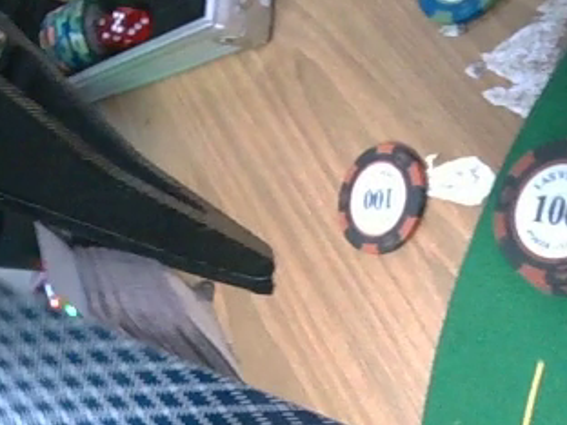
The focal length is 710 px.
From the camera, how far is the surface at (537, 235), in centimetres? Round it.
20 centimetres
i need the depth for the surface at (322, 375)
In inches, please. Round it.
11 inches
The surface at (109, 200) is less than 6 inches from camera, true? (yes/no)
yes
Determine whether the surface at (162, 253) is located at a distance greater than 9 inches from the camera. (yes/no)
no
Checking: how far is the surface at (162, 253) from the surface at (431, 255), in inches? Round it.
6 inches
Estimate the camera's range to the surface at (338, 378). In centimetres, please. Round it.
27 centimetres
